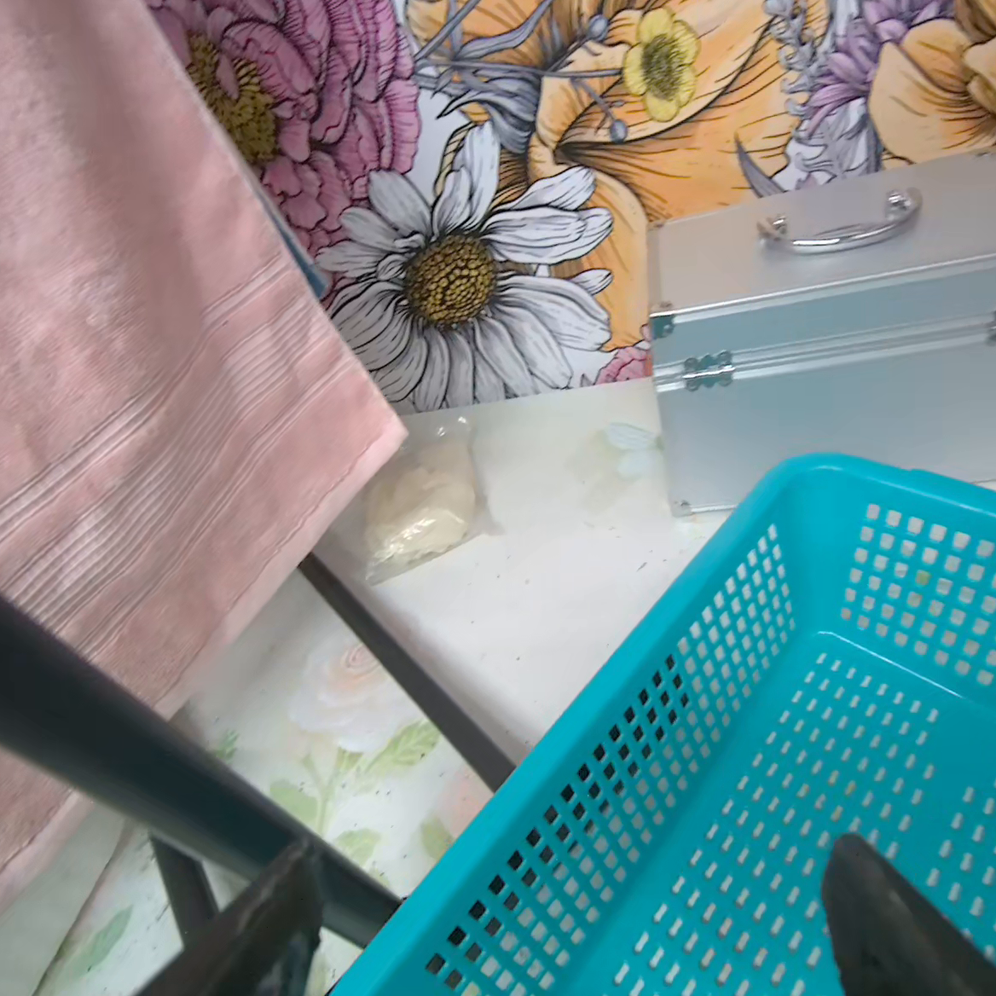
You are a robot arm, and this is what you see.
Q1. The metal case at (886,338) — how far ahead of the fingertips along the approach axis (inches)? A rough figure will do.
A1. 12 in

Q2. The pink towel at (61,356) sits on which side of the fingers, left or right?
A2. left

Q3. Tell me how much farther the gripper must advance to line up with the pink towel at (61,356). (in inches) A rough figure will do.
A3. 8 in

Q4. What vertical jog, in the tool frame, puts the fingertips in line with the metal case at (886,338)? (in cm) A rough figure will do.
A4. up 3 cm

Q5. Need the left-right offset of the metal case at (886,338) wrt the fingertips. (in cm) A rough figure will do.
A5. right 19 cm

